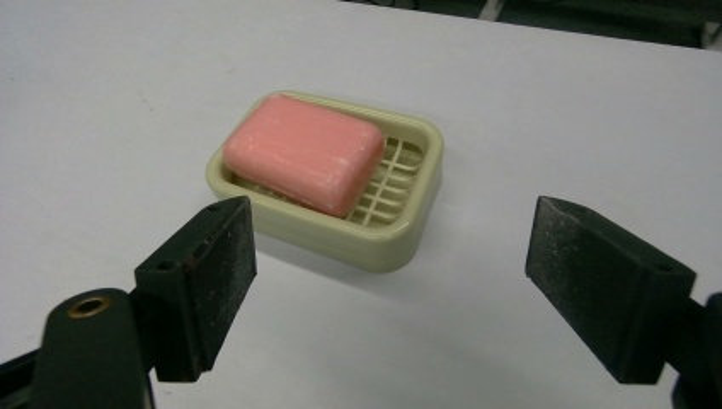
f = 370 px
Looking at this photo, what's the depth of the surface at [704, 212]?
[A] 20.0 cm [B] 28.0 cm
A

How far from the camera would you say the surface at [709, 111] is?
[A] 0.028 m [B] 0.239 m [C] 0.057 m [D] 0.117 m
B

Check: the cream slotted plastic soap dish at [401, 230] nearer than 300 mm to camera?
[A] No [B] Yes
B

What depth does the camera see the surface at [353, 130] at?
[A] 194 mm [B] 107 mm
A

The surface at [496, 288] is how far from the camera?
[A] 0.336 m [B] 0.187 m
B

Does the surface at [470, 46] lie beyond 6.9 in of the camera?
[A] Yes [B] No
A

